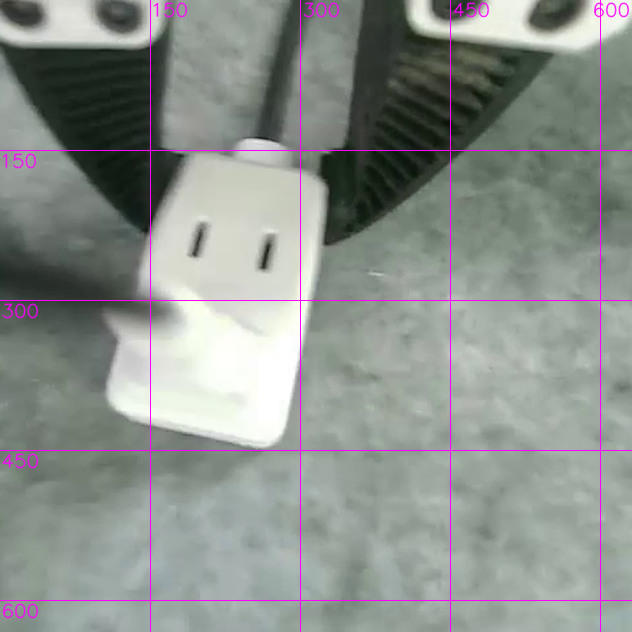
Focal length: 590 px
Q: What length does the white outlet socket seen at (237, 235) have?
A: 51mm.
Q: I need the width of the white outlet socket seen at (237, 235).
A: 29mm.
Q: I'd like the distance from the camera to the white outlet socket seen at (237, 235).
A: 104mm.
